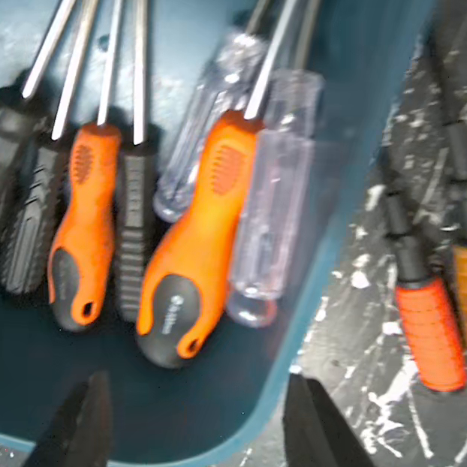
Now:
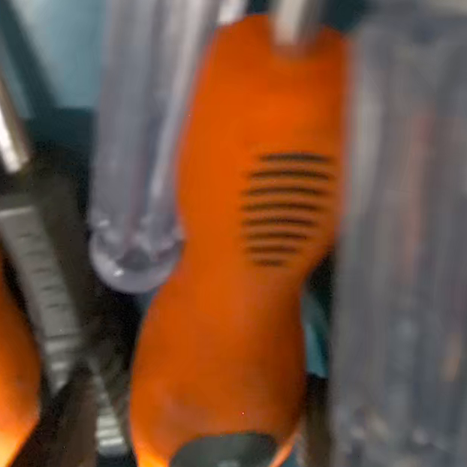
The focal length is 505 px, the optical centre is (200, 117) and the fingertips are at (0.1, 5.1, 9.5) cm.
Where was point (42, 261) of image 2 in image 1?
[136, 185]
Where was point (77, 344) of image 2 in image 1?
[136, 235]
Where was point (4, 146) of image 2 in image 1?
[136, 133]
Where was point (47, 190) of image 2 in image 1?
[147, 154]
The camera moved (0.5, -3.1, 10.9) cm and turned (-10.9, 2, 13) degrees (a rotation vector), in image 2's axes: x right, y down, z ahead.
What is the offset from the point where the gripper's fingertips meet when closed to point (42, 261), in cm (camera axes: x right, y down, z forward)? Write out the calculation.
Same point in image 1: (136, 185)
Lens distortion: small
Corrected for the turn = (136, 185) rotated by (10.9, -2, -13) degrees = (125, 104)
Parallax in y = 104 - 261 = -157 px
Pixels from centre = 104 - 117 = -13 px
Depth = (focal length * move down - pixels from centre * move ahead) / parallax = (505 * (-3.1) - (-13) * 10.9) / (-157) = (-1565.5 - (-141.7)) / (-157) = -1423.8 / (-157) = 9.1 cm
Right of the camera: about -2.9 cm
Down from the camera: about 2.4 cm
From the fingertips = (right, down, depth) - fingertips = (-2.9, 2.4, 9.1) - (0.1, 5.1, 9.5) = (-3.0, -2.7, -0.4) cm
Between the fingers? no
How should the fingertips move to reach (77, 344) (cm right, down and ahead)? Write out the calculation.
Same point in image 1: (136, 235)
Lens distortion: small
Corrected for the turn = (136, 235) rotated by (10.9, -2, -13) degrees = (137, 151)
Parallax in y = 151 - 344 = -193 px
Pixels from centre = 151 - 117 = 34 px
Depth = (focal length * move down - pixels from centre * move ahead) / parallax = (505 * (-3.1) - 34 * 10.9) / (-193) = (-1565.5 - 370.6) / (-193) = -1936.1 / (-193) = 10.0 cm
Right of the camera: about -2.5 cm
Down from the camera: about 4.2 cm
From the fingertips = (right, down, depth) - fingertips = (-2.5, 4.2, 10.0) - (0.1, 5.1, 9.5) = (-2.6, -0.9, 0.5) cm
Between the fingers? maybe
